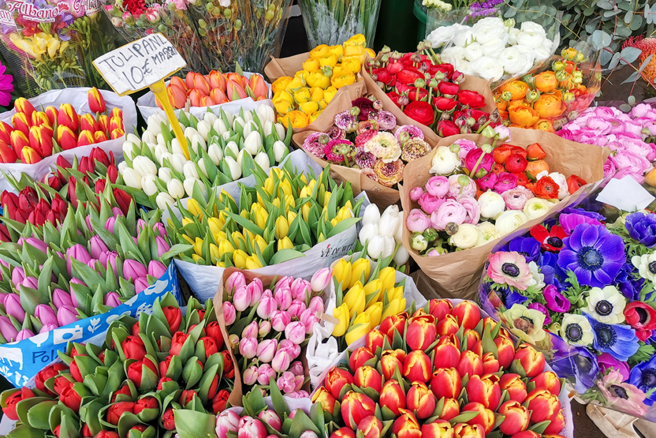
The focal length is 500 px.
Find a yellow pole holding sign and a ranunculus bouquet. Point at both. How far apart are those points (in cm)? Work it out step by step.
Yellow pole holding sign: at (170, 114), depth ~ 93.4 cm
Ranunculus bouquet: at (483, 193), depth ~ 87.4 cm
Offset across the image ~ 58.4 cm
Depth offset = 93.4 - 87.4 = 6.0 cm
Straight-line distance = sqrt(offset across the image**2 + depth offset**2) = sqrt(58.4**2 + 6.0**2) = 58.7 cm
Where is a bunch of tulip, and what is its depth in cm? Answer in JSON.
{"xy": [264, 220], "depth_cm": 85.8}
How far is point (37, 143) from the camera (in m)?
1.05
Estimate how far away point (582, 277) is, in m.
0.74
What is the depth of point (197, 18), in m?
1.18
